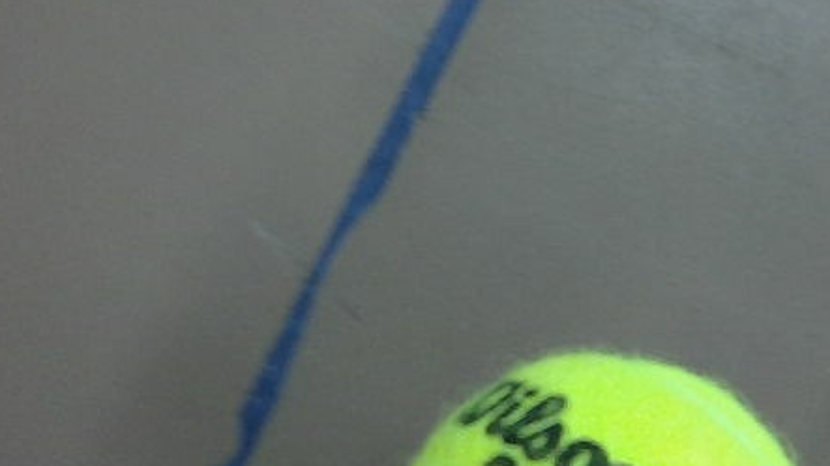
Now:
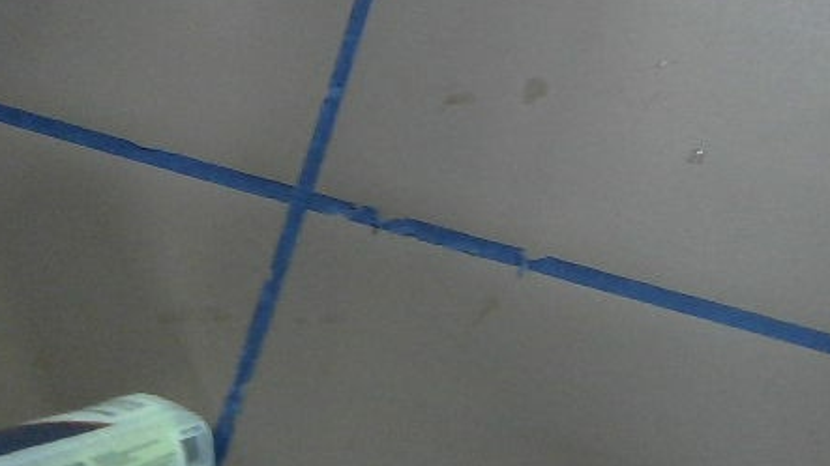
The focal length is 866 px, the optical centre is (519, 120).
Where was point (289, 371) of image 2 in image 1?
out of view
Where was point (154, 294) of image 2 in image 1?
out of view
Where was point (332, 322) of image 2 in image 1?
out of view
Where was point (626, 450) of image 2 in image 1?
out of view
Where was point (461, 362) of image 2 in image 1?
out of view
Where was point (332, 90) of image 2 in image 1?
out of view
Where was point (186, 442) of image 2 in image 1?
out of view
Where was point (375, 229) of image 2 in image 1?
out of view
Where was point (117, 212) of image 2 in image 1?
out of view
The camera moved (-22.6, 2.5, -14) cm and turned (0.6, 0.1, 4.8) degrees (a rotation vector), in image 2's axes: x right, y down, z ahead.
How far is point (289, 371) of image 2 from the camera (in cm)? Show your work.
In image 1: out of view, so can't triangulate
Depth ≈ 45.7 cm
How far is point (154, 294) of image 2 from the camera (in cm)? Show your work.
In image 1: out of view, so can't triangulate
Depth ≈ 46.8 cm
